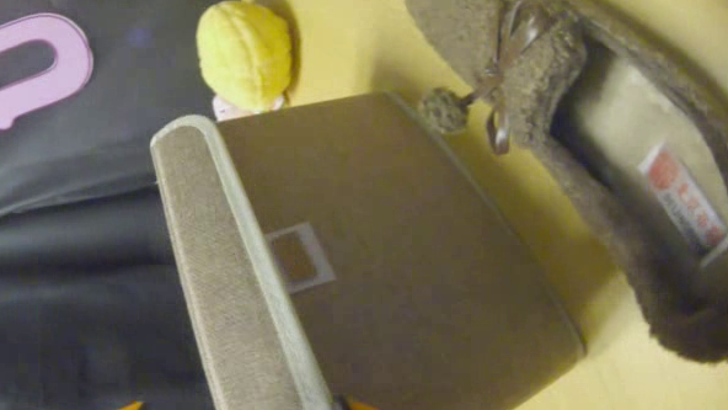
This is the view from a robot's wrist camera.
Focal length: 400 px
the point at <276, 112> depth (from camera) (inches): 10.7
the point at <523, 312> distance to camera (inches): 8.1
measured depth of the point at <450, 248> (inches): 8.7
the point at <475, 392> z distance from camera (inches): 6.6
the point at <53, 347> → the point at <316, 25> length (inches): 35.5
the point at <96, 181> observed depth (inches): 37.4
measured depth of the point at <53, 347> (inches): 25.5
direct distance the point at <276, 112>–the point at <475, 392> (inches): 9.1
